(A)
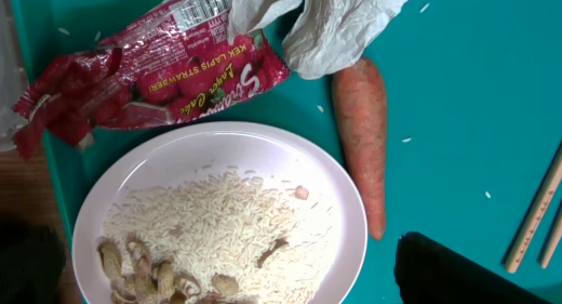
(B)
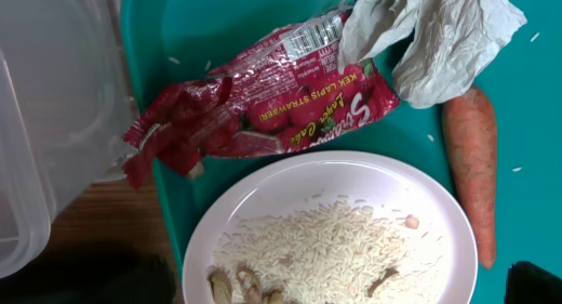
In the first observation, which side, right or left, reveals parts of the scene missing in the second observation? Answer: Right.
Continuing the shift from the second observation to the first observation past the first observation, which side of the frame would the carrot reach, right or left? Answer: Left.
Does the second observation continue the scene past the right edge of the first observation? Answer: No.
